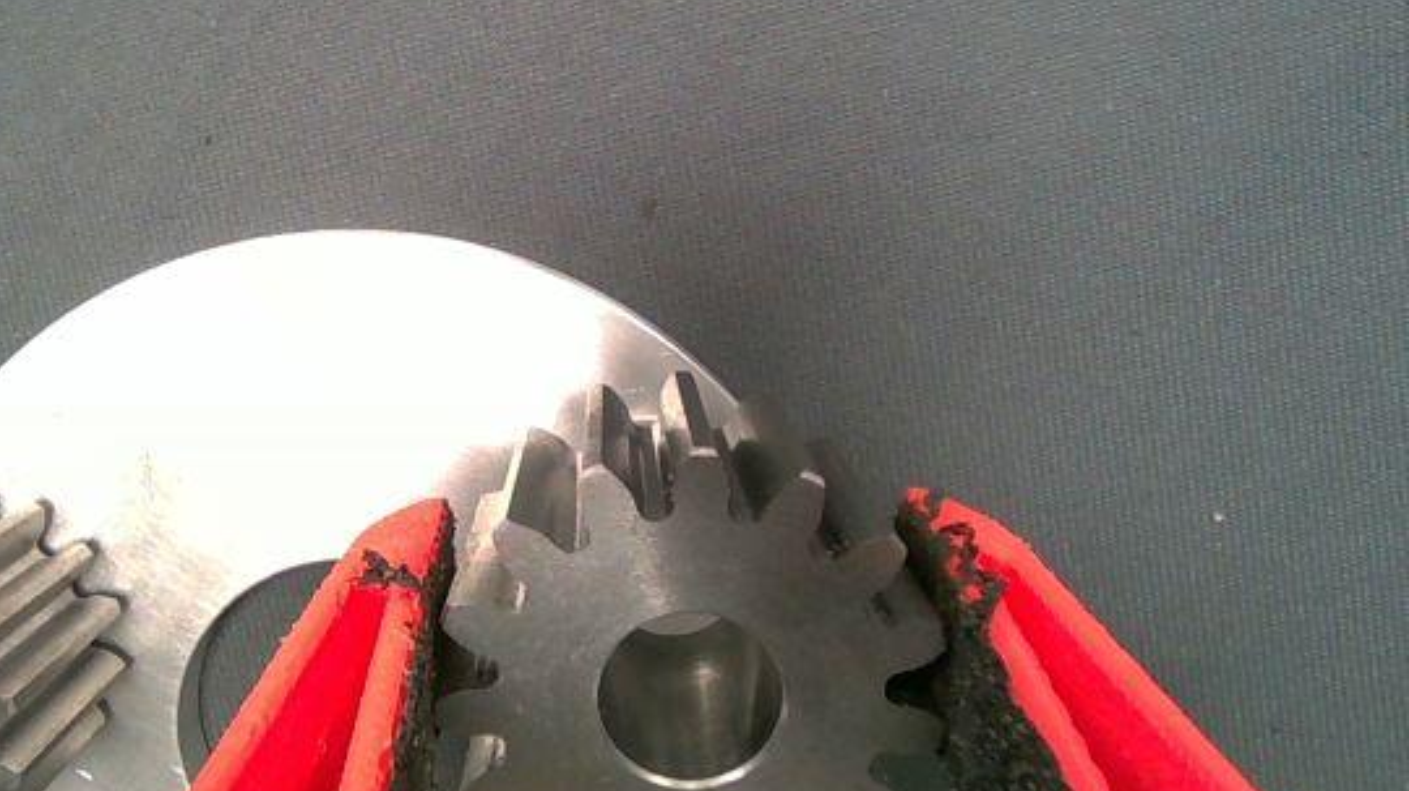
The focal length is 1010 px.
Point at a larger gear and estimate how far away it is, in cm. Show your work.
Location: (721, 742)
Opposite edges: (449, 633), (940, 648)
Size in the image = √((940 − 449)² + (648 − 633)²) = 491 px
Real size ≈ 3.9 cm
Depth = focal length × real size ÷ size in the image = 1010 × 3.9 ÷ 491 = 8.0 cm
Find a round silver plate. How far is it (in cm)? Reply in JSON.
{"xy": [217, 421], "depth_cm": 13.2}
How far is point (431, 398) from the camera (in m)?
0.131
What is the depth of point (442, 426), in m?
0.131
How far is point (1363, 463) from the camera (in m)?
0.139
